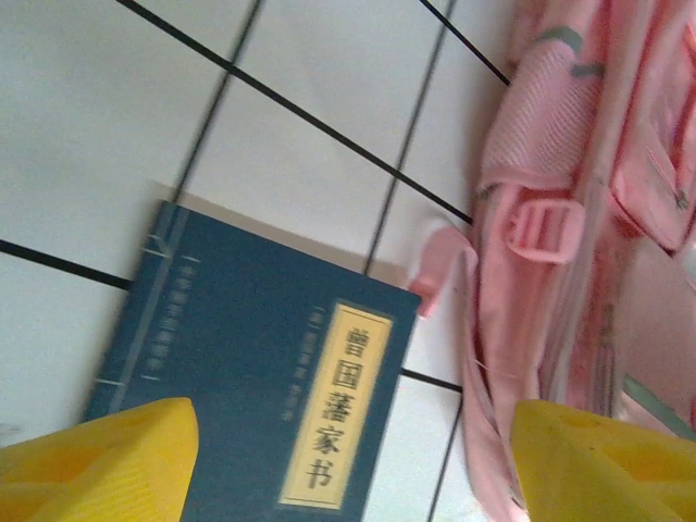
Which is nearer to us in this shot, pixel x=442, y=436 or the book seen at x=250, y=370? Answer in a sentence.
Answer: Checking pixel x=442, y=436 against the book seen at x=250, y=370, the one with less depth is the book seen at x=250, y=370.
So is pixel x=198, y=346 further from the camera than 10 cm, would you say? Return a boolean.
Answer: true
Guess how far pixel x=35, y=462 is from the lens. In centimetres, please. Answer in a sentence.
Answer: Measured from the camera, pixel x=35, y=462 is 6.5 cm away.
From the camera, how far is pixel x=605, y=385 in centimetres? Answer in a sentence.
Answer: The range from the camera to pixel x=605, y=385 is 24.7 cm.
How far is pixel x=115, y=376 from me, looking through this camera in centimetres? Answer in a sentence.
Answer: From the viewpoint of this photo, pixel x=115, y=376 is 15.7 cm away.
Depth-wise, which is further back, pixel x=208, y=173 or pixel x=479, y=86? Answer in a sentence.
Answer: When pixel x=208, y=173 and pixel x=479, y=86 are compared by camera distance, the farther is pixel x=479, y=86.
